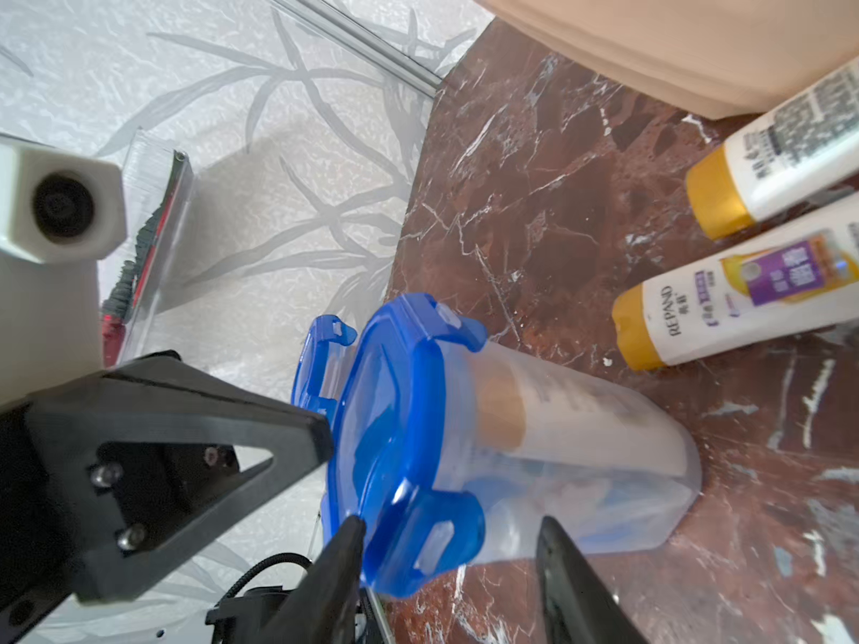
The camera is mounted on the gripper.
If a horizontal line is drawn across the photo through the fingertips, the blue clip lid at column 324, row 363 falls above it.
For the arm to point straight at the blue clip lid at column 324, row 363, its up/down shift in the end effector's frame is 47 mm down.
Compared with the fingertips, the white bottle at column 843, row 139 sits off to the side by 141 mm to the right.
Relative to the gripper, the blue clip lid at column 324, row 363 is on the left.
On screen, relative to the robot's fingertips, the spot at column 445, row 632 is lower.
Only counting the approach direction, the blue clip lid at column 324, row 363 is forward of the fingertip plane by 150 mm.
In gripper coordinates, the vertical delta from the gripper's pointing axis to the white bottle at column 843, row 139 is 85 mm up.
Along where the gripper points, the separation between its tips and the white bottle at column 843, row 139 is 82 mm.
